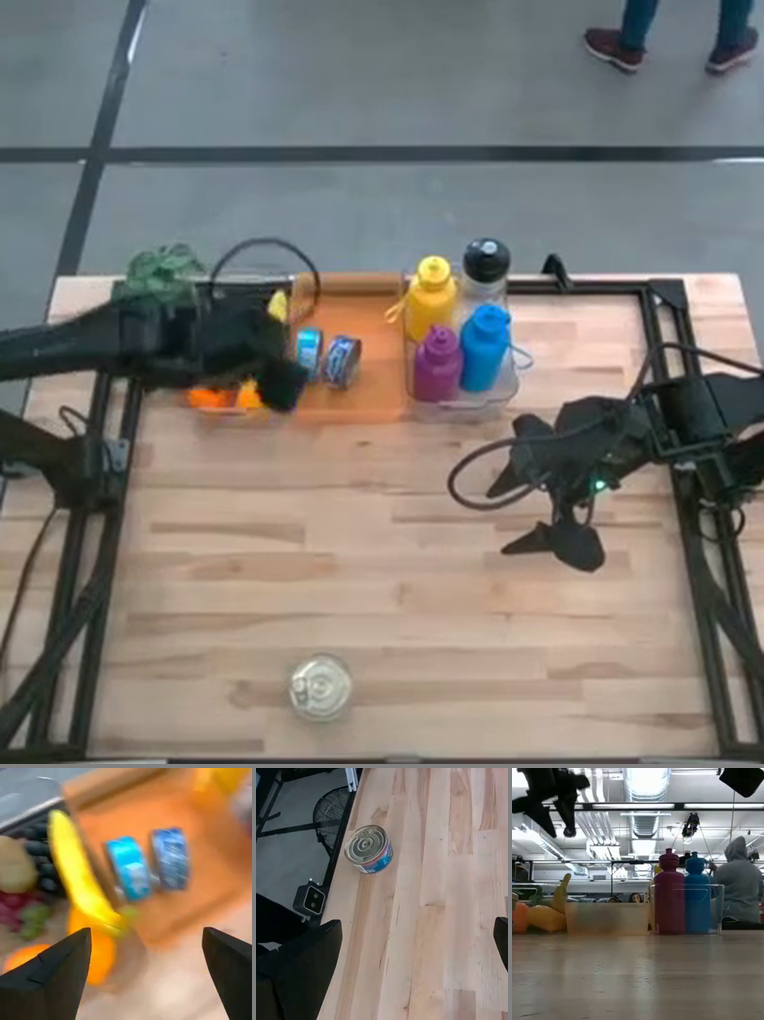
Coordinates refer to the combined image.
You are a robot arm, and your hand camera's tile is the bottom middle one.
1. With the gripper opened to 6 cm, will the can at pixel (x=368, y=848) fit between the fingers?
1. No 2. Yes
1.
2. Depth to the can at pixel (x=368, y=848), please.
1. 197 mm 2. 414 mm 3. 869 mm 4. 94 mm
2.
